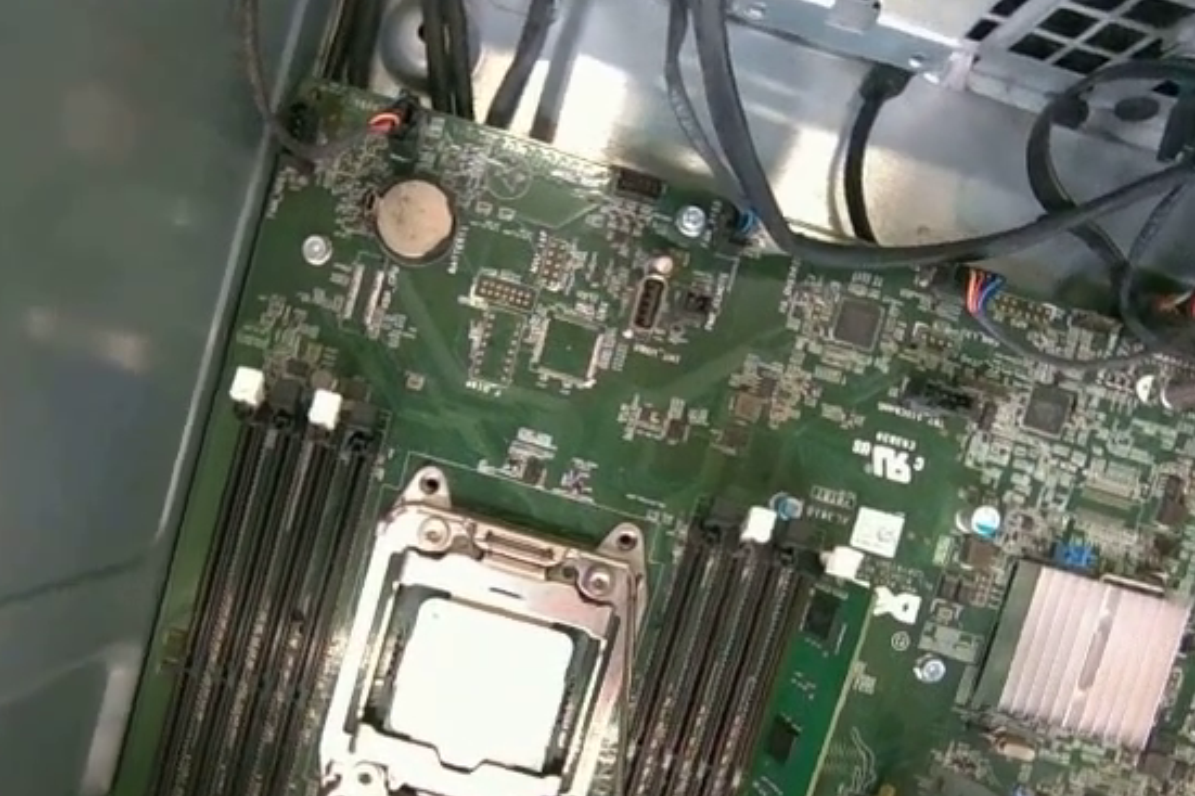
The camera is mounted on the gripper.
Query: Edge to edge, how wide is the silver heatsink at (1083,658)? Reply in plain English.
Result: A gripper closing on the silver heatsink at (1083,658) needs an opening of about 4.5 centimeters.
